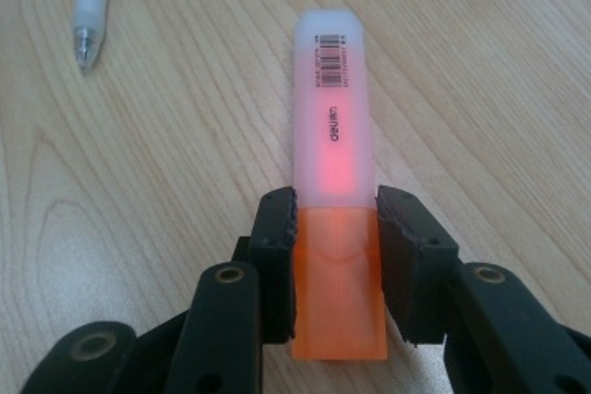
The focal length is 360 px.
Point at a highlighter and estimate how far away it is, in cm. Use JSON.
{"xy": [340, 304], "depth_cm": 7.6}
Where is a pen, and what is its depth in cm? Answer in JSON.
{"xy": [89, 35], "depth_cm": 13.9}
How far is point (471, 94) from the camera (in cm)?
13.2
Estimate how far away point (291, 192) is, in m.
0.09
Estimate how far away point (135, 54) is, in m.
0.14
